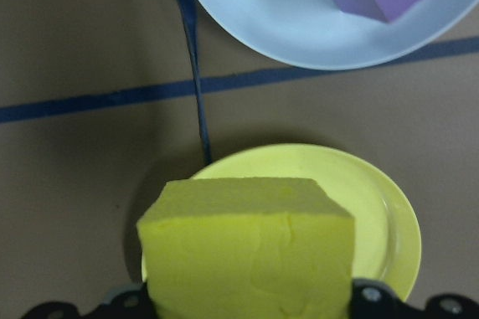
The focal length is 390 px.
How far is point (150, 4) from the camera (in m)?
0.223
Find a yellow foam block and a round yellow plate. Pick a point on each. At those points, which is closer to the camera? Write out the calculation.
Yellow foam block: pixel (238, 248), depth ≈ 10.8 cm
Round yellow plate: pixel (388, 239), depth ≈ 27.4 cm
Comparison: 10.8 < 27.4
Answer: yellow foam block
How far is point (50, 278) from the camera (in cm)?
28.3
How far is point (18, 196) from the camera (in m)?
0.262
